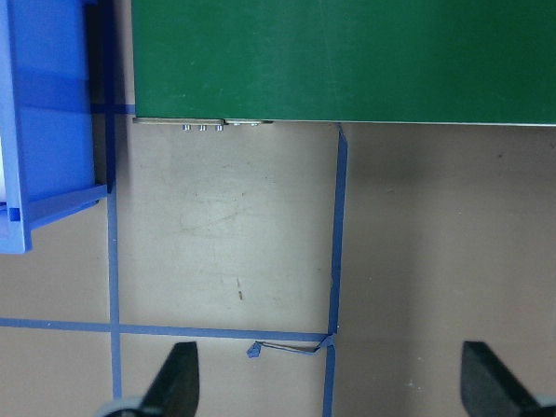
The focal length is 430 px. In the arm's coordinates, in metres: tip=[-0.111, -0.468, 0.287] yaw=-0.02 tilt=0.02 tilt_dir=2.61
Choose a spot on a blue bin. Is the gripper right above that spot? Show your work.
Blue bin: at (47, 139)
Where the gripper would land: (318, 219)
Offset right in the image ≈ -0.228 m
Offset up in the image ≈ 0.087 m
Image right, in the arm's axes = (cos(yaw), sin(yaw)) = (cos(-0.02), sin(-0.02)) = (1.000, -0.020)
Image up, in the arm's axes = (-sin(yaw), cos(yaw)) = (0.020, 1.000)
Move = offset right · image right + offset up · image up = -0.228 · (1.000, -0.020) + 0.087 · (0.020, 1.000) = (-0.226, 0.092) m
New position = tip + move = (-0.111, -0.468) + (-0.226, 0.092) = (-0.337, -0.376) m
Distance to move = √((-0.226)² + 0.092²) = 0.244 m
Lined up (within 0.02 m)? 0.244 ≥ 0.02, so no
